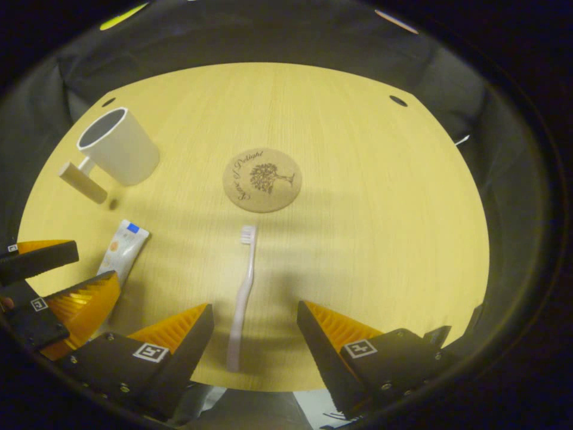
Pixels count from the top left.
Q1. Where in the image do you see the toothbrush, and how far from the camera (in centimetres)? If something is missing from the image, reply can't see it.
A1. (243, 293), 17.3 cm

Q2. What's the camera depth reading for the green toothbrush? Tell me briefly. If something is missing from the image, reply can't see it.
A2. can't see it

Q3. What is the depth value of the spot at (391, 203)? Tell me briefly.
A3. It's 23.1 cm away.

Q4. what depth is the spot at (270, 103) at
Tell me briefly.
A4. It's roughly 29.3 cm from the lens.

